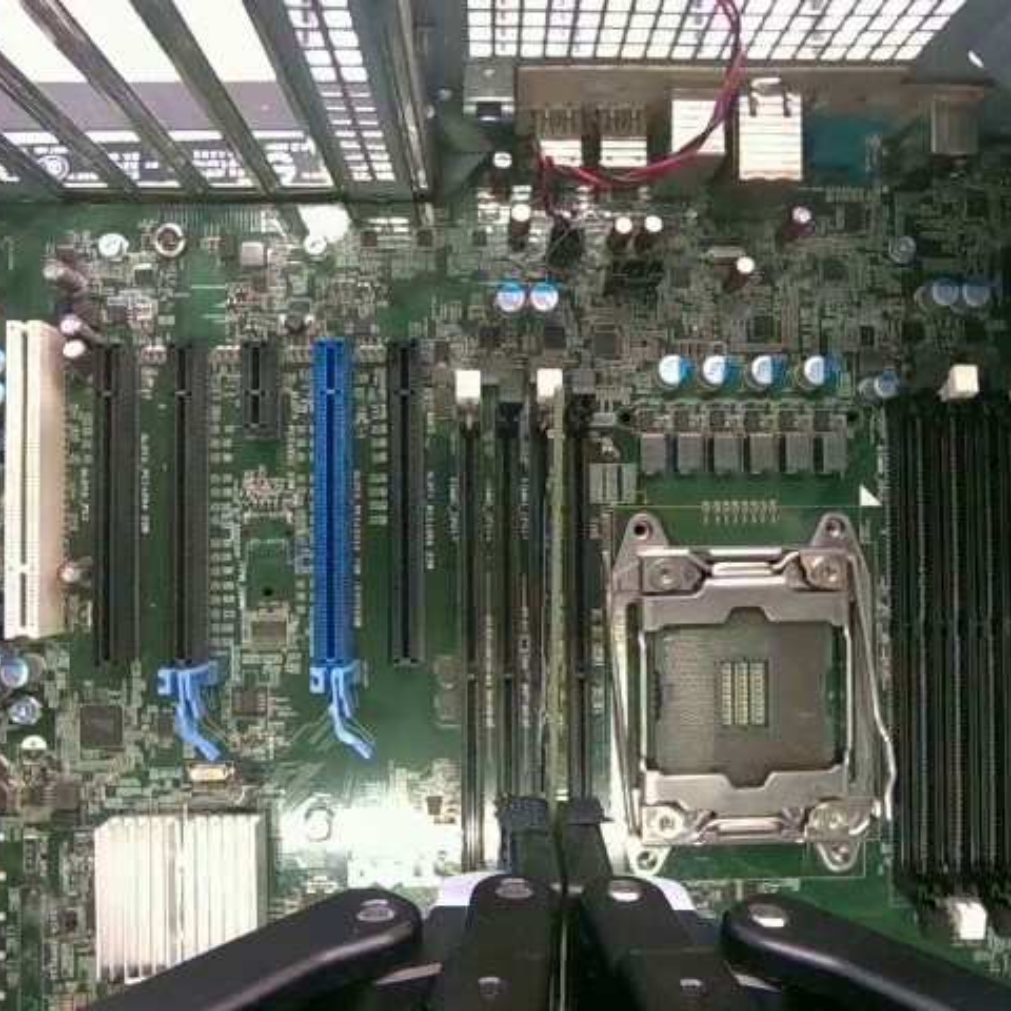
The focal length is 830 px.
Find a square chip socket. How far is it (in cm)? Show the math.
Pixel: (752, 738)
Edge pixels: (750, 548), (750, 841)
Span in pixels = 841 − 548 = 293 px
Actual span ≈ 8.3 cm
Distance = focal length × actual span ÷ span in pixels = 830 × 8.3 ÷ 293 = 23.5 cm
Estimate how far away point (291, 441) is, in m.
0.239
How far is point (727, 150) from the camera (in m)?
0.218
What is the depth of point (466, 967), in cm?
8.2
